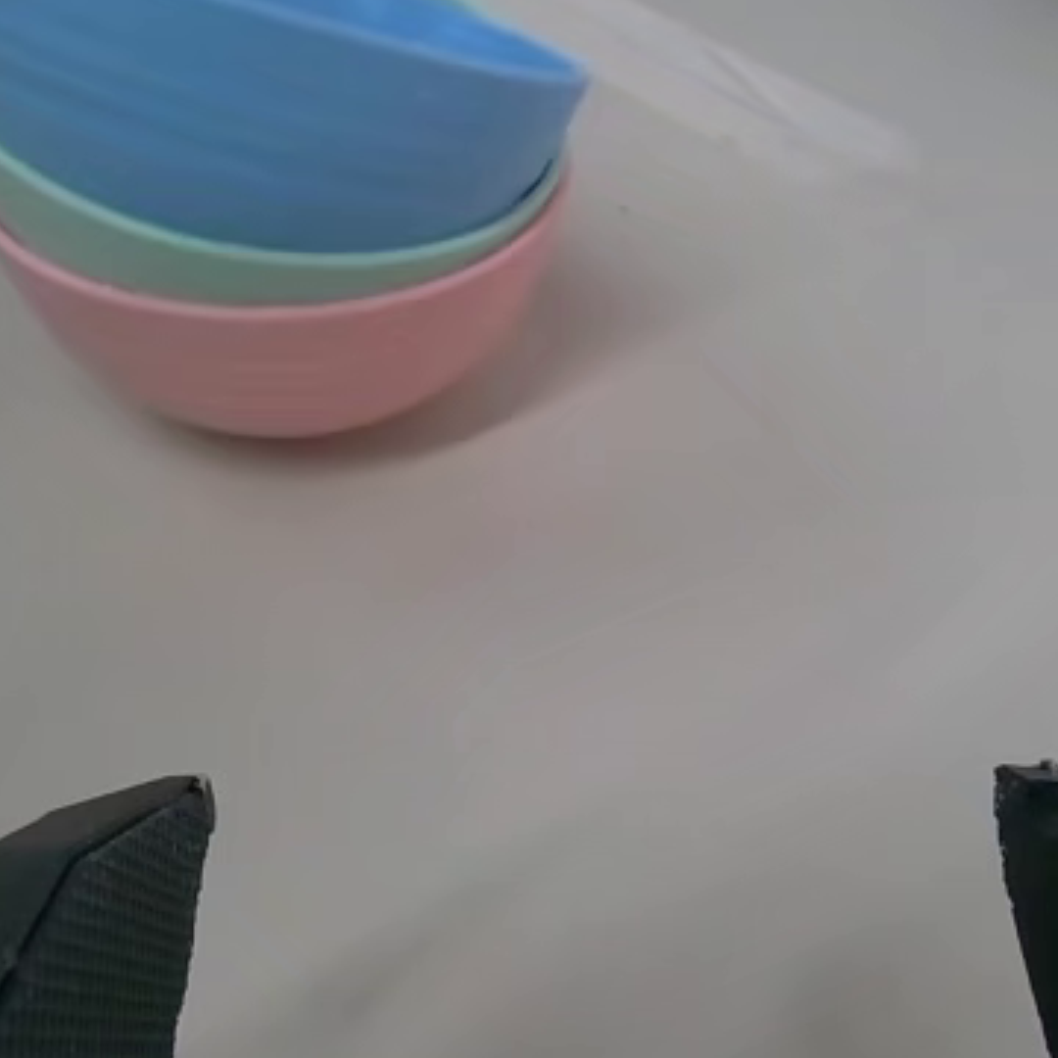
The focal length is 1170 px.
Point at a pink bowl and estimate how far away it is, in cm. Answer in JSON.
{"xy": [280, 368], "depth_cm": 23.2}
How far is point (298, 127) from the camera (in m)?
0.200
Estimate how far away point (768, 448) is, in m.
0.287
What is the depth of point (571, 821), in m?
0.214
